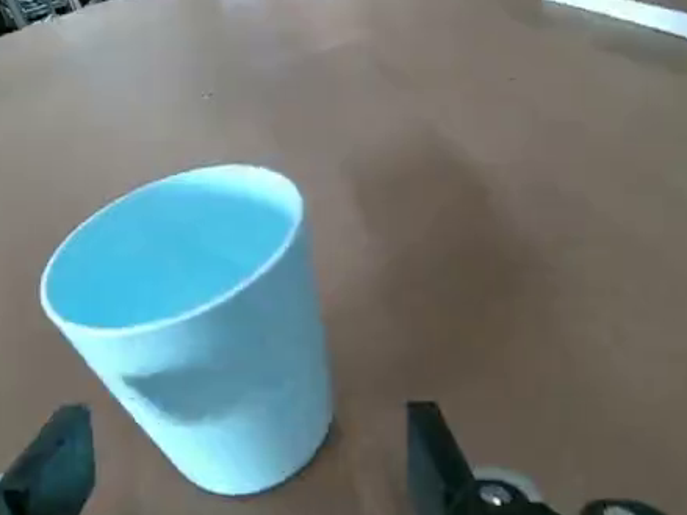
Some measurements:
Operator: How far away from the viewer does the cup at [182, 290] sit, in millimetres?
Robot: 206
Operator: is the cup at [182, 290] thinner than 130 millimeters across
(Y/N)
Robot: Y
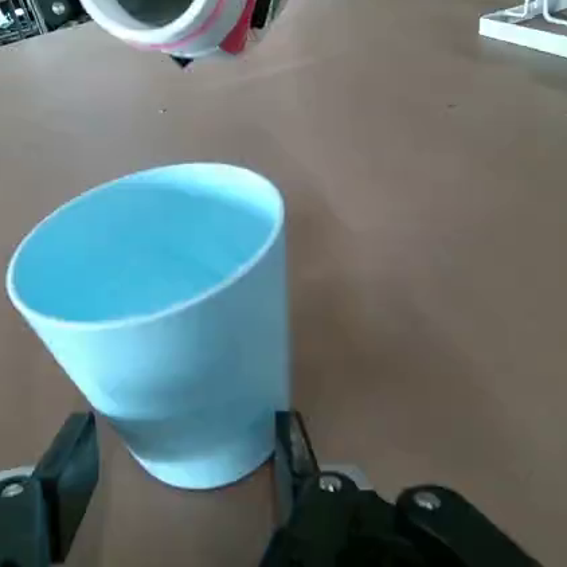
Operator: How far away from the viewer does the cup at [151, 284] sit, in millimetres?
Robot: 180
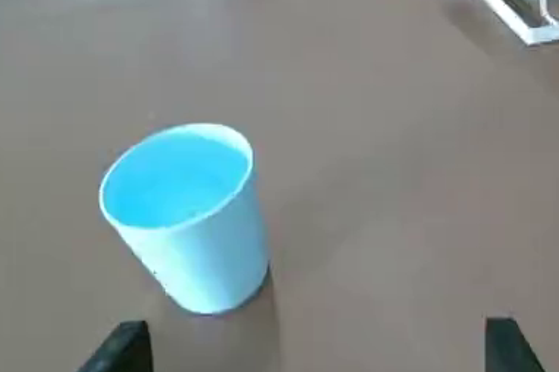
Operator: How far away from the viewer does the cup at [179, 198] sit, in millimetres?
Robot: 328
